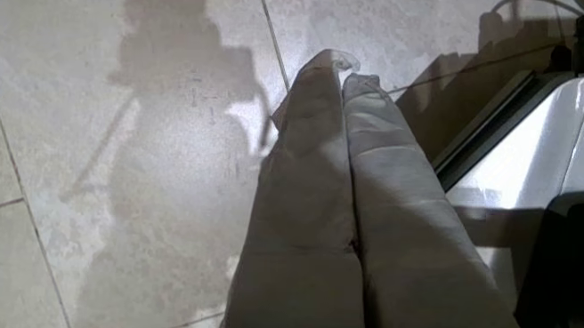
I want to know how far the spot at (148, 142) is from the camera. Maybe 0.689 m.
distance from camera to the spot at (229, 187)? 0.707 m.
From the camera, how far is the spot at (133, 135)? 0.686 m.
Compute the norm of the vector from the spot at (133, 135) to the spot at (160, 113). That's roughly 0.042 m.
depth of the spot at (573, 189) Close to 0.458 m.
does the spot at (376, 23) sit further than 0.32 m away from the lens Yes.
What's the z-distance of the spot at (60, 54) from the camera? 0.664 m.
